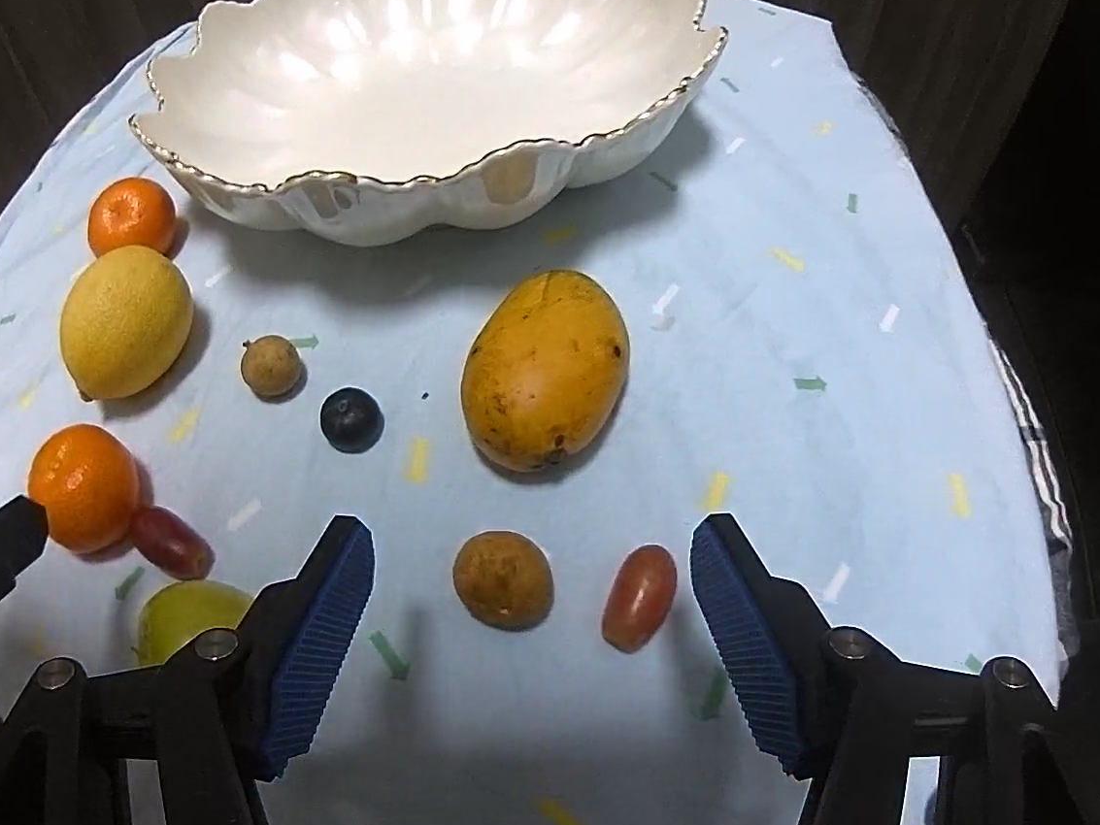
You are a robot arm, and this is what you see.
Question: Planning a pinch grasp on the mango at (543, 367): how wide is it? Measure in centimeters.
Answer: 4.8 centimeters

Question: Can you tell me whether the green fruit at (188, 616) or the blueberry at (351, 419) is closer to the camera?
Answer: the green fruit

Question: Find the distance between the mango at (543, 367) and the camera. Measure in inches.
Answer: 6.8 inches

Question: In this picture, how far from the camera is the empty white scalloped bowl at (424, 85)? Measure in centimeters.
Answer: 31.2 centimeters

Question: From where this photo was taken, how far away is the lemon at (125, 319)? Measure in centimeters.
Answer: 18.1 centimeters

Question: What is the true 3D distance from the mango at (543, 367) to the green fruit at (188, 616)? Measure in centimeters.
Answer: 12.1 centimeters

